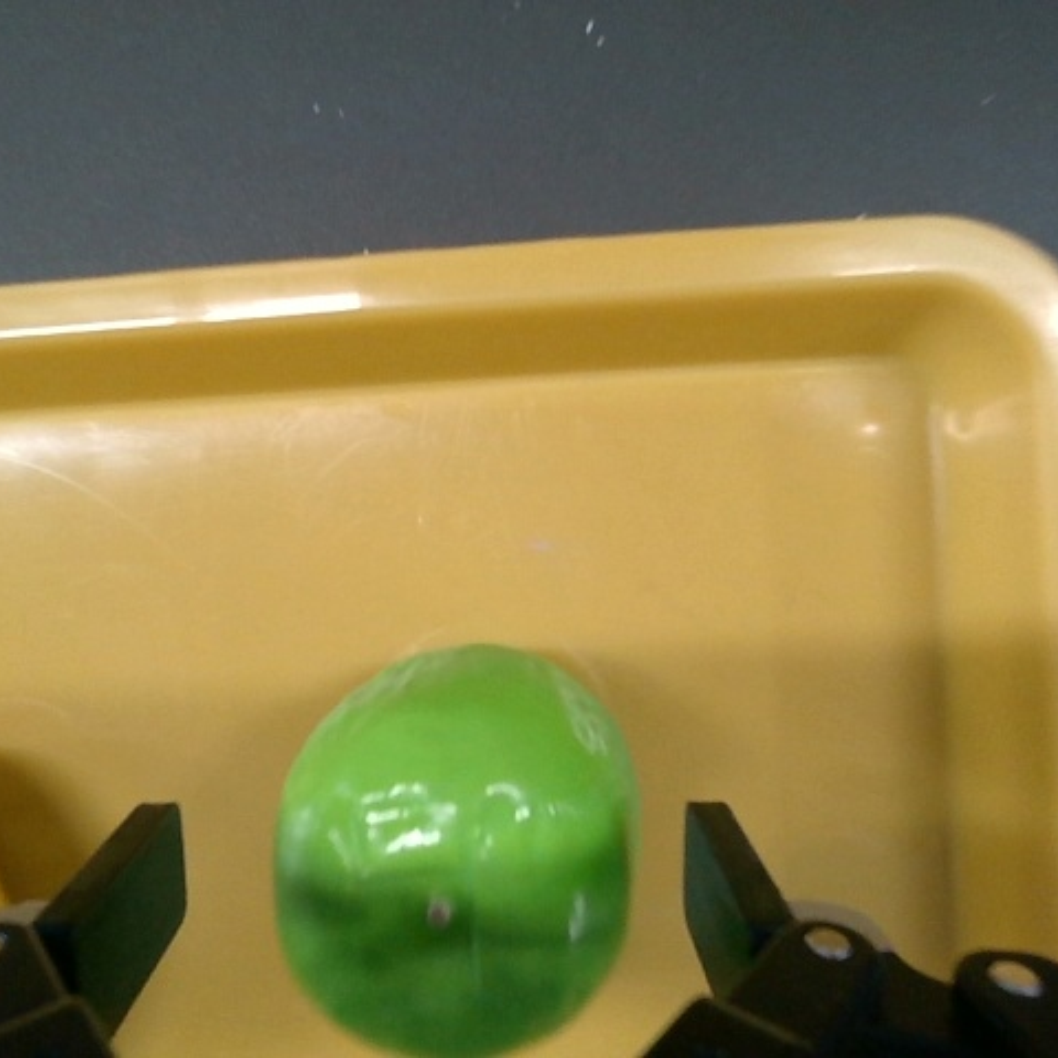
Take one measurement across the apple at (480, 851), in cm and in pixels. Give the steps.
Real span ≈ 6.3 cm
Opposite edges: (274, 851), (633, 851)
Apparent span = 633 − 274 = 359 px
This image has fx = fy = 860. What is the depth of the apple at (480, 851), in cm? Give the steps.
Depth = focal length × real span ÷ apparent span = 860 × 6.3 ÷ 359 = 15.1 cm
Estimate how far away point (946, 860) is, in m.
0.201
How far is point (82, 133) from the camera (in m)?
0.213
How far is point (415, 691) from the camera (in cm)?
15.4
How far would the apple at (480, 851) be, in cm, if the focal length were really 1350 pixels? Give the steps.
Depth = focal length × real span ÷ apparent span = 1350 × 6.3 ÷ 359 = 23.7 cm
